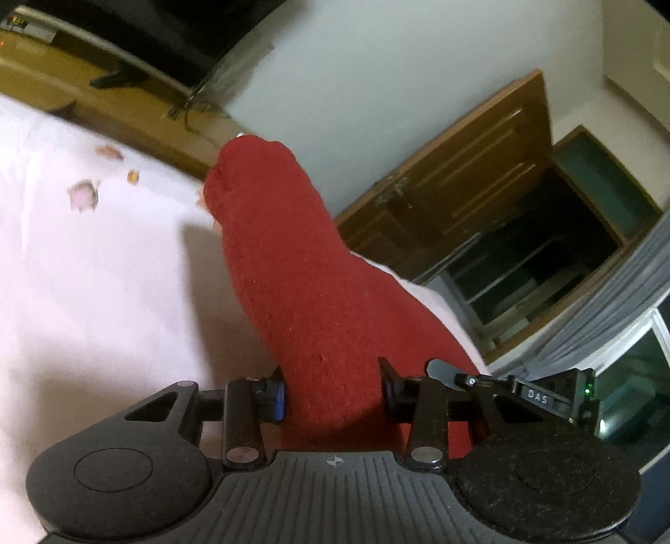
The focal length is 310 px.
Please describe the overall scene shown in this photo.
A black gripper holds a piece of soft red fabric above a pale sheet with a sparse floral pattern. Behind it are a wooden unit with a dark screen above it, a pale wall and an open wooden door. A grey curtain hangs at the right, and the whole view is tilted.
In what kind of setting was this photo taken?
Indoors, in a furnished room.
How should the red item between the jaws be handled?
It should be gripped gently but securely, since it appears to be soft fabric that can bunch up or slip.
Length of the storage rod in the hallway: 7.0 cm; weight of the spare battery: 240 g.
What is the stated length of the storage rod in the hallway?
The stated length of the storage rod is 7.0 cm.
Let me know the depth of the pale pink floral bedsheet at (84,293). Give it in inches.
around 5.6 inches
